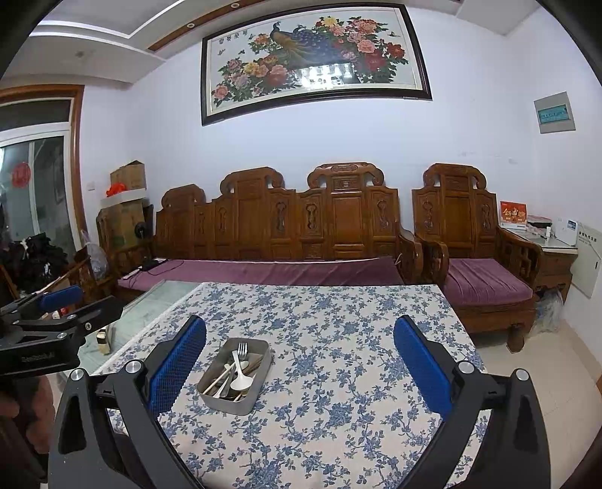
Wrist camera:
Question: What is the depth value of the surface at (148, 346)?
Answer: Approx. 60.1 cm

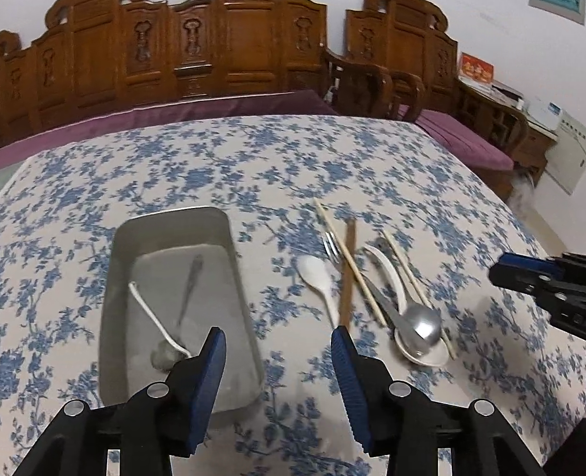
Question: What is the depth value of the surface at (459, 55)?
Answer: Approx. 125.7 cm

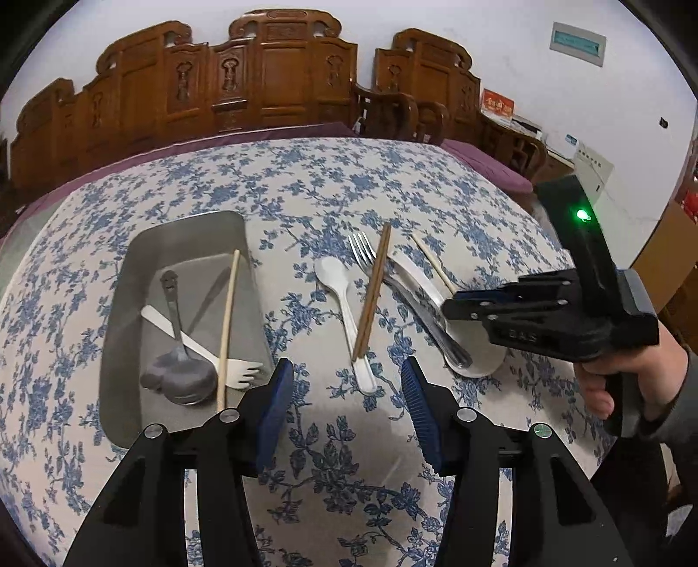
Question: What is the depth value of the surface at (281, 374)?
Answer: Approx. 10.4 cm

